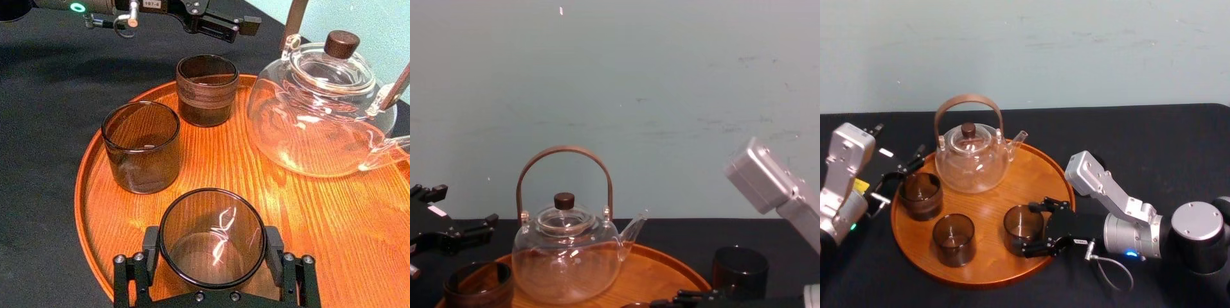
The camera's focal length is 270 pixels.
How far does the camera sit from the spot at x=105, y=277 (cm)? 19.1 centimeters
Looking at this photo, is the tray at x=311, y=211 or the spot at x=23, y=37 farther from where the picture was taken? the spot at x=23, y=37
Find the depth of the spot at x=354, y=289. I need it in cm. 20.4 centimeters
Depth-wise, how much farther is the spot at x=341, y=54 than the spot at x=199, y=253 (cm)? 4.1 centimeters
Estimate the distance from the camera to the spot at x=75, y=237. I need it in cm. 22.4 centimeters
